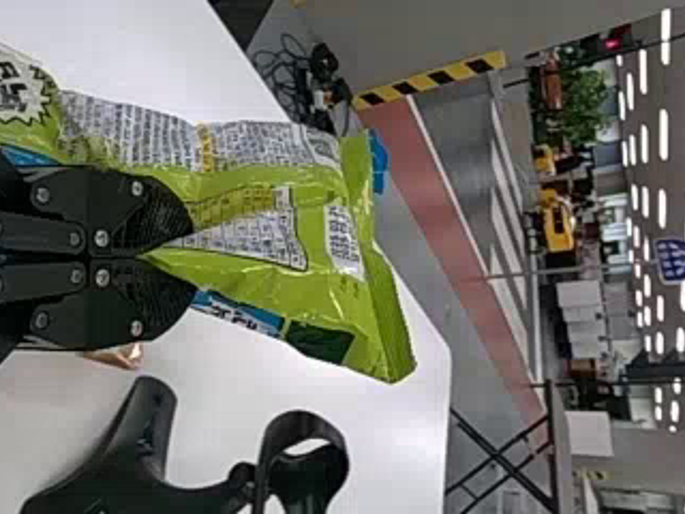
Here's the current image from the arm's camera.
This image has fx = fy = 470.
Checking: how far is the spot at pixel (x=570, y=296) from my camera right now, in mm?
I'd estimate 7618 mm.
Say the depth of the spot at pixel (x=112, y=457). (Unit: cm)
About 33.5 cm.
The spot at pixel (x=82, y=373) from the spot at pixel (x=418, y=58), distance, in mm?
It comes to 2182 mm.
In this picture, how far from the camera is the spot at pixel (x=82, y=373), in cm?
Around 34.9 cm.
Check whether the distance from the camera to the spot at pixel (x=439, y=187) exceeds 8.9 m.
No
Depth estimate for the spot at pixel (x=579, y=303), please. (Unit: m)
Around 7.586 m.
